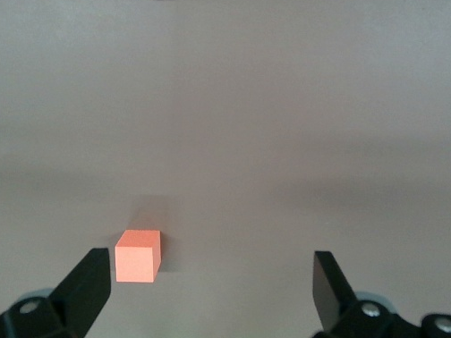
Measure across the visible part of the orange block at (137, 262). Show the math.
Physical size ~ 8.3 cm
Opposite edges: (137, 230), (137, 282)
Size in the image = 282 - 230 = 52 px
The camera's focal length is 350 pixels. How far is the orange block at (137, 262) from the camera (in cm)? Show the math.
Distance = focal length * physical size / size in the image = 350 * 8.3 / 52 = 55.9 cm
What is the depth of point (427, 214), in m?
0.608
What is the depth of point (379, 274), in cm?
63.1
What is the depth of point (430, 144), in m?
0.582
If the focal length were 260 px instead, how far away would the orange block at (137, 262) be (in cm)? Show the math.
Distance = focal length * physical size / size in the image = 260 * 8.3 / 52 = 41.5 cm
